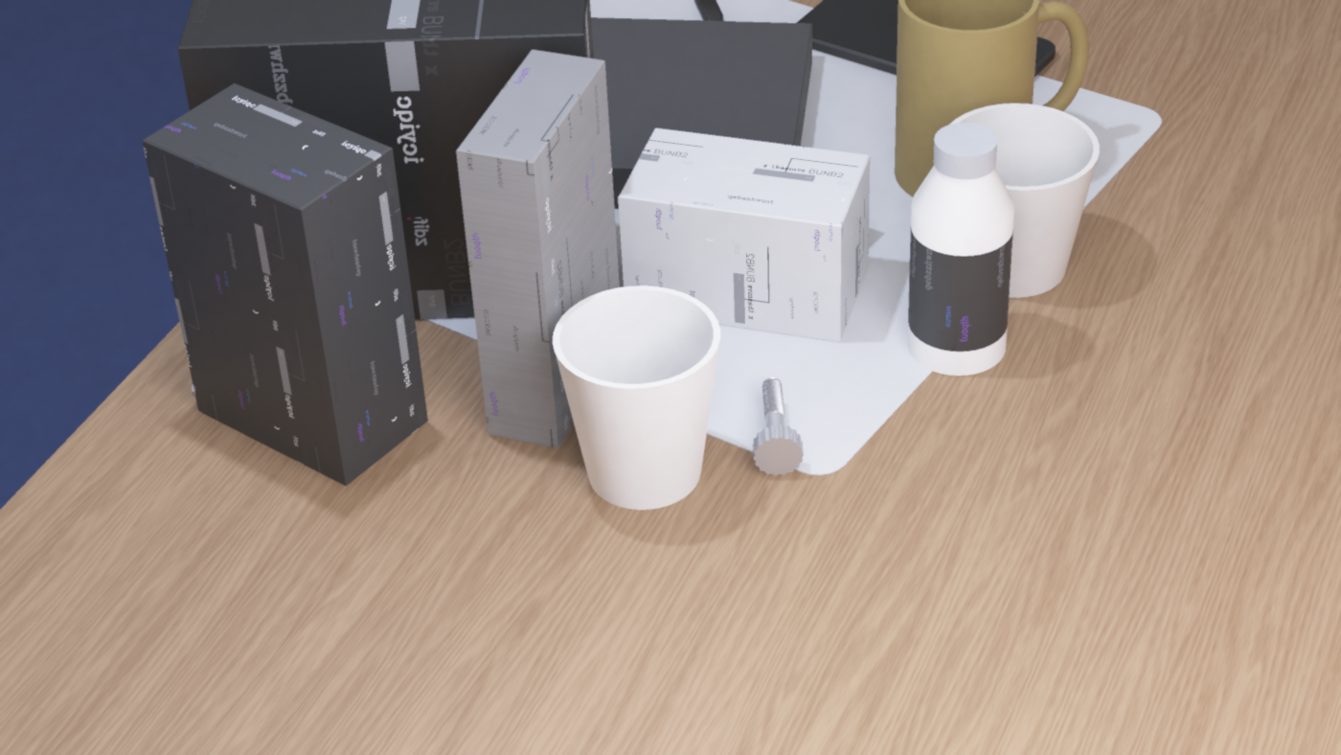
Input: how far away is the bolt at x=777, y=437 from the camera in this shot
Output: Approximately 1140 millimetres
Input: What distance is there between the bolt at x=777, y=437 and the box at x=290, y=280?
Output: Approximately 239 millimetres
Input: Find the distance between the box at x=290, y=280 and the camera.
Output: Approximately 1094 millimetres
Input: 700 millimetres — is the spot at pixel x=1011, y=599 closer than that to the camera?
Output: Nope
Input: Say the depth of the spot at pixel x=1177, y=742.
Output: Approximately 1012 millimetres
